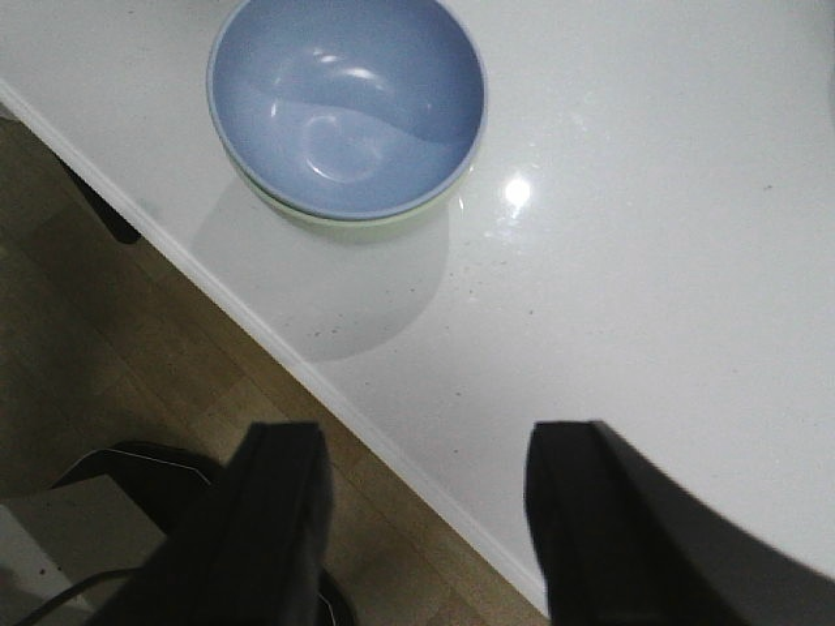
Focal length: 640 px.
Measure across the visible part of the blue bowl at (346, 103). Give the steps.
Actual size ~ 13.2 cm
Edge pixels: (210, 110), (483, 110)
Size in pixels = 483 - 210 = 273 px
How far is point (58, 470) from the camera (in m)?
1.061
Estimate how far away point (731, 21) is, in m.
0.440
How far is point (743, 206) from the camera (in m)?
0.383
